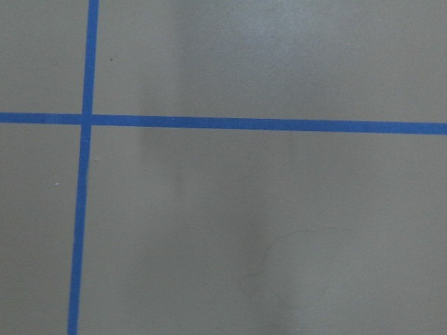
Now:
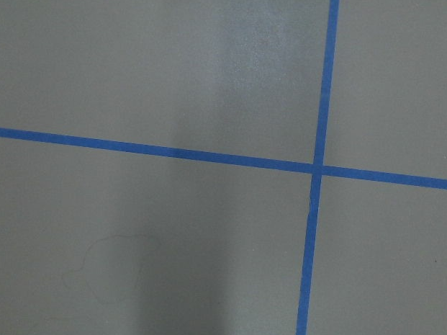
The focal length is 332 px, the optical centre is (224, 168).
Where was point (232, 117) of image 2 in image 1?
[429, 76]
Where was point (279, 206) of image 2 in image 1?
out of view
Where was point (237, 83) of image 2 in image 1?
[431, 32]
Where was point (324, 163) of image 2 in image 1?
out of view
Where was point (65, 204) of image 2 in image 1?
[233, 200]
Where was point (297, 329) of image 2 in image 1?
out of view
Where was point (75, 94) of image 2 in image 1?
[228, 67]
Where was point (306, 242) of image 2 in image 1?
out of view
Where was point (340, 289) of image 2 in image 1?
out of view
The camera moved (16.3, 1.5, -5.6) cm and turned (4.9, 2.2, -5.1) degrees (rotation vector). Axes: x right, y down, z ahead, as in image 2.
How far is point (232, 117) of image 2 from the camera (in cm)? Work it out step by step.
Match in image 1: (429, 76)
Lens distortion: small
With the camera's turn undone = (429, 76) rotated by (-4.9, -2.2, 5.1) degrees = (414, 125)
Disparity in x = 414 - 232 = 182 px
Pixels from centre = 414 - 224 = 190 px
Depth = (focal length · move right - pixels from centre · move ahead) / disparity = (332 · 16.3 - 190 · (-5.6)) / 182 = (5411.6 - (-1064)) / 182 = 6475.6 / 182 = 35.6 cm
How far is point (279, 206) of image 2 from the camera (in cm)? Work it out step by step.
Match in image 1: out of view, so can't triangulate
Depth by eye ≈ 34.4 cm
